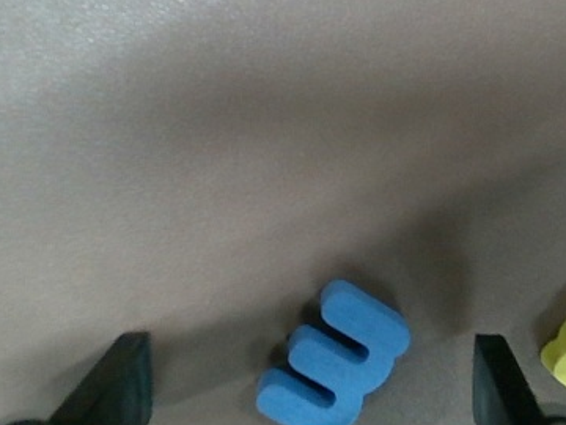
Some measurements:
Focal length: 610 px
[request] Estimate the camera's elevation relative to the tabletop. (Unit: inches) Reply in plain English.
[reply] It's 5.6 inches up.
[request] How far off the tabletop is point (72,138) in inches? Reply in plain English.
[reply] Its height is 0.0 inches.
